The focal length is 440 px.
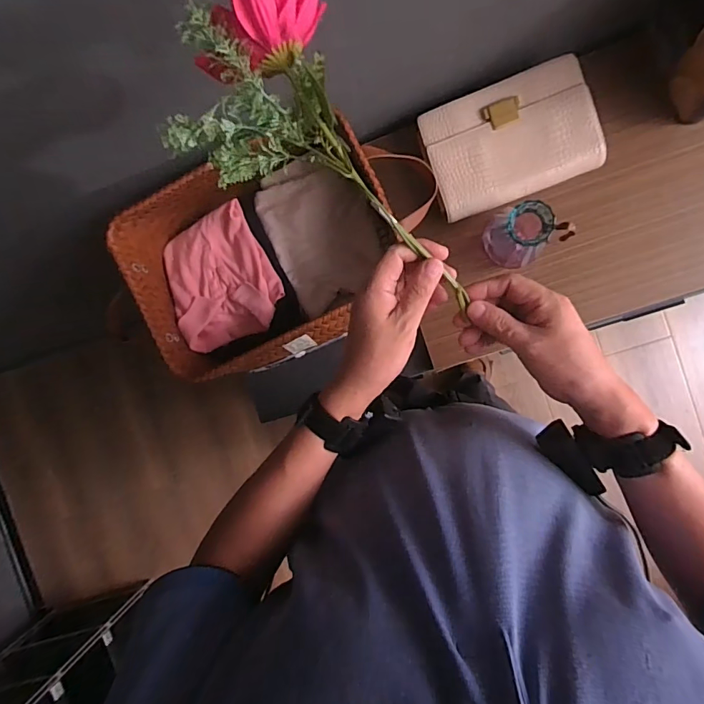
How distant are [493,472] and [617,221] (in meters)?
0.550

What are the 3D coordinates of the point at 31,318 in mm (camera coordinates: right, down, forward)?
(-897, -95, 1220)

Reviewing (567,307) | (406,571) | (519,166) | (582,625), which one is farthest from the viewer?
(519,166)

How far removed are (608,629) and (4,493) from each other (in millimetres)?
1852

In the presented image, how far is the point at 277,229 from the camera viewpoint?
723 millimetres

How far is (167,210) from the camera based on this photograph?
69.1cm

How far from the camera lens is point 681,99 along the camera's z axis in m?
0.641

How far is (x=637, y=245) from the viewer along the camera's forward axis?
69.5 centimetres

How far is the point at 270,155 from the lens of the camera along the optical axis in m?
0.332

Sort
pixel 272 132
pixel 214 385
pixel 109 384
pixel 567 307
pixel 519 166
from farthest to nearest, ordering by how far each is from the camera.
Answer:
pixel 109 384
pixel 214 385
pixel 519 166
pixel 567 307
pixel 272 132

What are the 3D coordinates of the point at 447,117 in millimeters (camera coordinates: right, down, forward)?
(144, -353, 656)

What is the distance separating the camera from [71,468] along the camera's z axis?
1.521m

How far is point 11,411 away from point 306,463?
145.7cm

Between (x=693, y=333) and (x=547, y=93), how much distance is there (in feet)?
3.442

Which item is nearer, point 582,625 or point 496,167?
point 582,625

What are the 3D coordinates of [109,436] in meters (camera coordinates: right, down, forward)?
(-0.861, 0.298, 1.544)

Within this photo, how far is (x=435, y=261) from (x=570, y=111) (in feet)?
1.487

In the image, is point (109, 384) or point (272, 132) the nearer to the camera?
point (272, 132)

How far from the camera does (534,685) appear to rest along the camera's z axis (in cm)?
20.9

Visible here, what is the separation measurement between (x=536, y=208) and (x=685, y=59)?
313 mm

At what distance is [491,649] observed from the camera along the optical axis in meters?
0.222

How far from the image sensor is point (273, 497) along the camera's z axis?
0.372 meters

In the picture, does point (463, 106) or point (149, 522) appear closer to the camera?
point (463, 106)
